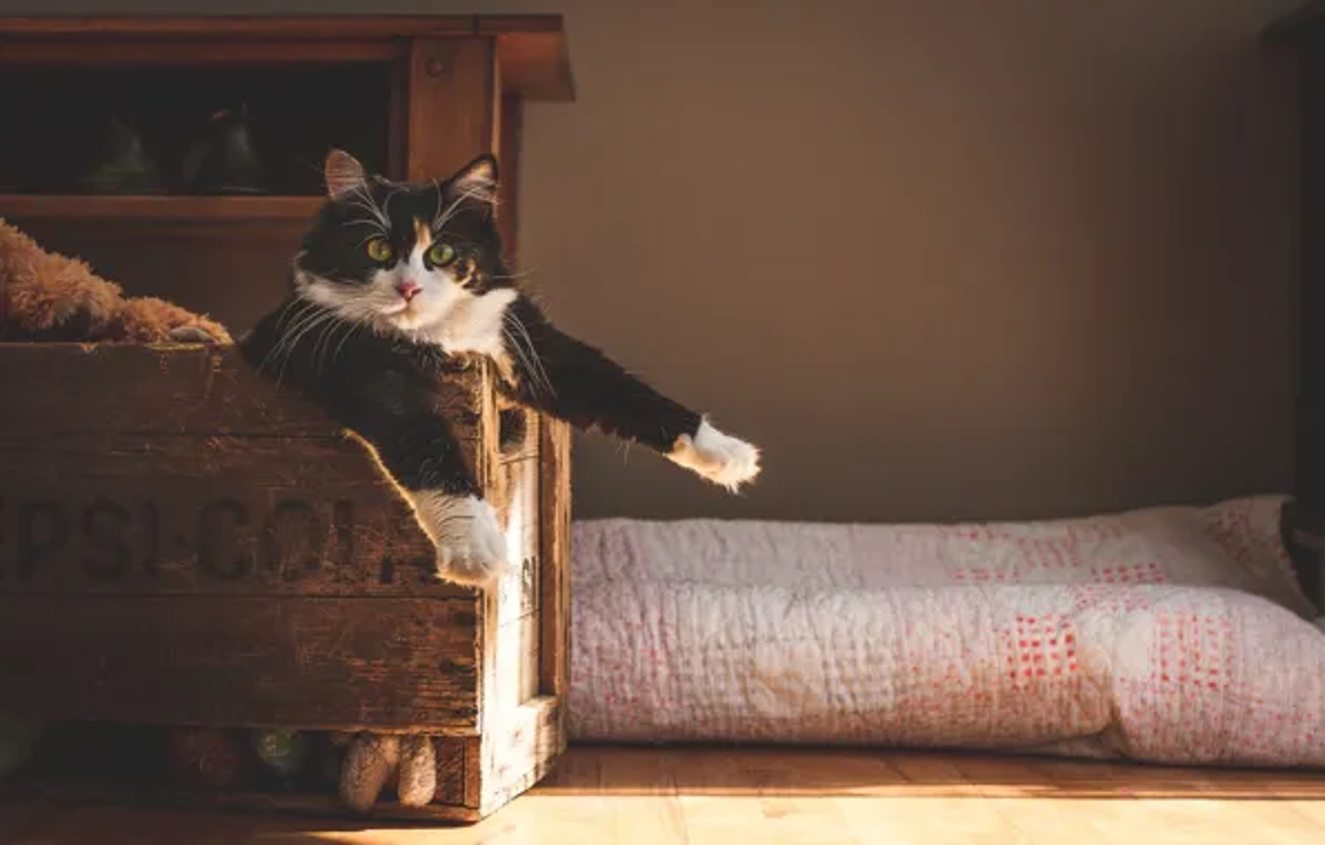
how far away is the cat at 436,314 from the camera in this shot Close to 105.1 centimetres.
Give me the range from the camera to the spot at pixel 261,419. Looks like 106.4 centimetres.
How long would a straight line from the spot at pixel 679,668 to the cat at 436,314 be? 33.7 centimetres or so.
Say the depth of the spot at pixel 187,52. The spot at pixel 187,52 sits about 141.7 centimetres away.
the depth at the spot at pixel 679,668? Its depth is about 127.0 centimetres.
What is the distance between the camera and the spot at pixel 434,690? Estimated at 105.1 centimetres.
